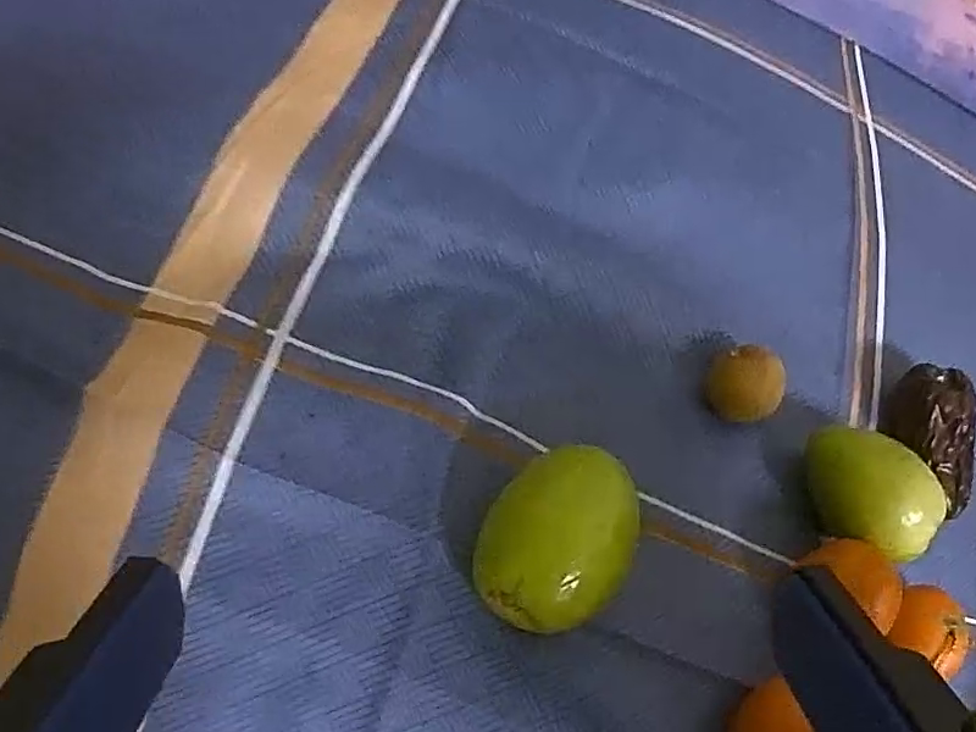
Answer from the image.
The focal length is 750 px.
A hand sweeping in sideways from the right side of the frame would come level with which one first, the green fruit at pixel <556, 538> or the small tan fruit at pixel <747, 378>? The small tan fruit
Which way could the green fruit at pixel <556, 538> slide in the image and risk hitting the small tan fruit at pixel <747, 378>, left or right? Right
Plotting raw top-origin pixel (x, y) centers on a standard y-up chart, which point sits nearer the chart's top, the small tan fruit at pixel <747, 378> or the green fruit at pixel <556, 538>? The green fruit
